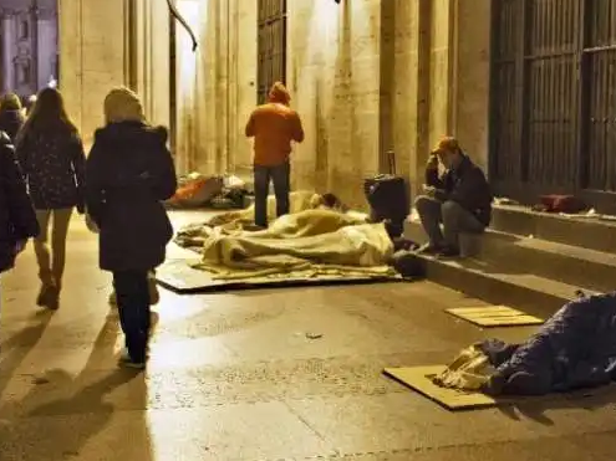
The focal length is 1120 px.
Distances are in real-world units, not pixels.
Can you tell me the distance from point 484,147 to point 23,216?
5913 millimetres

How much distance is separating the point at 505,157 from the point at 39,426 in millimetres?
6604

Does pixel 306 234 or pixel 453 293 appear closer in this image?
pixel 453 293

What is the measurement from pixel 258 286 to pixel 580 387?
12.6 feet

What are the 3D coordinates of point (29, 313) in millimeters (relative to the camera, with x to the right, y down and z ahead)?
(-1962, 587, 7821)

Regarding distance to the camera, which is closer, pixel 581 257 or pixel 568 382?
pixel 568 382

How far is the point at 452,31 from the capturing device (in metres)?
10.7

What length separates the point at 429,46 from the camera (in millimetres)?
11223

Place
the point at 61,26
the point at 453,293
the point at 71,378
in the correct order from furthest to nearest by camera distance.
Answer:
1. the point at 61,26
2. the point at 453,293
3. the point at 71,378

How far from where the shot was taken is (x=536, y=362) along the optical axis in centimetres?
560

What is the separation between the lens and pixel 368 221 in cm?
1110

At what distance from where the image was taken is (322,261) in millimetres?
9913

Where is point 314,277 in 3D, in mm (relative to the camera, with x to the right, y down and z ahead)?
(51, 392, 9277)

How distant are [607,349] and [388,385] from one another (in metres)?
1.17

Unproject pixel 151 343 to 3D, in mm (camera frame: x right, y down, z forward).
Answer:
(-966, 697, 6865)

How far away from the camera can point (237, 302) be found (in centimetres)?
838

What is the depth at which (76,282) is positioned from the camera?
364 inches

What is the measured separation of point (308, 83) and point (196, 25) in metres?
6.64

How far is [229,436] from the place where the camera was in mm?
4843

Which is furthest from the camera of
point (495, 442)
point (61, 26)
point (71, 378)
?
point (61, 26)

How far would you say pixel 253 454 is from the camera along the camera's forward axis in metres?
4.59

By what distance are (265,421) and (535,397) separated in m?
1.38
